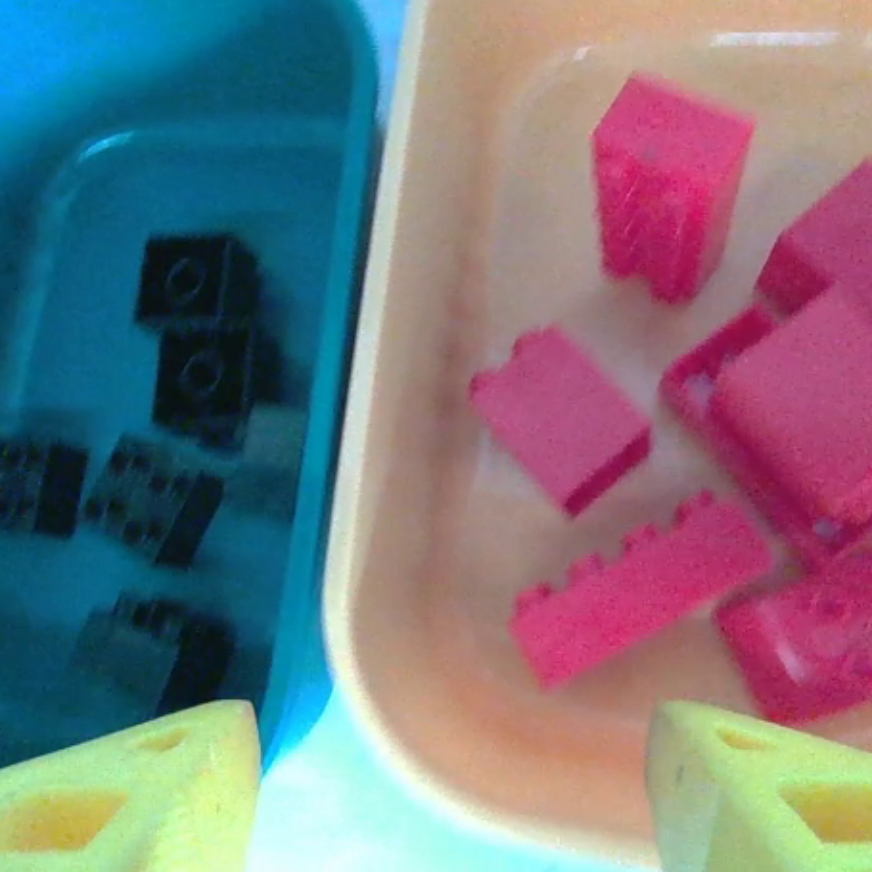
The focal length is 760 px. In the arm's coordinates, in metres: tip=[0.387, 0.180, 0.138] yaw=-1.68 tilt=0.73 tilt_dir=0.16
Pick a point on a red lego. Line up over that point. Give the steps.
Red lego: at (667, 148)
Spot straight below the gripper: (541, 693)
Offset right in the picture ≈ 0.038 m
Offset up in the picture ≈ 0.120 m
Picture right, in the arm's axes = (cos(yaw), sin(yaw)) = (cos(-1.68), sin(-1.68)) = (-0.109, -0.994)
Picture up, in the arm's axes = (-sin(yaw), cos(yaw)) = (0.994, -0.109)
Move = offset right × picture right + offset up × picture up = 0.038 × (-0.109, -0.994) + 0.120 × (0.994, -0.109) = (0.115, -0.051) m
Target = tip + move = (0.387, 0.180) + (0.115, -0.051) = (0.502, 0.129) m
Length of the move = √(0.115² + (-0.051)²) = 0.126 m
Already lined up (within 0.02 m)? 0.126 ≥ 0.02, so no
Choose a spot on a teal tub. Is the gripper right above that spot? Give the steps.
Teal tub: at (54, 125)
Spot straight below the gripper: (541, 693)
Offset right in the picture ≈ -0.167 m
Offset up in the picture ≈ 0.193 m
Picture right, in the arm's axes = (cos(yaw), sin(yaw)) = (cos(-1.68), sin(-1.68)) = (-0.109, -0.994)
Picture up, in the arm's axes = (-sin(yaw), cos(yaw)) = (0.994, -0.109)
Move = offset right × picture right + offset up × picture up = -0.167 × (-0.109, -0.994) + 0.193 × (0.994, -0.109) = (0.210, 0.145) m
Target = tip + move = (0.387, 0.180) + (0.210, 0.145) = (0.597, 0.325) m
Length of the move = √(0.210² + 0.145²) = 0.255 m
Lined up (within 0.02 m)? 0.255 ≥ 0.02, so no
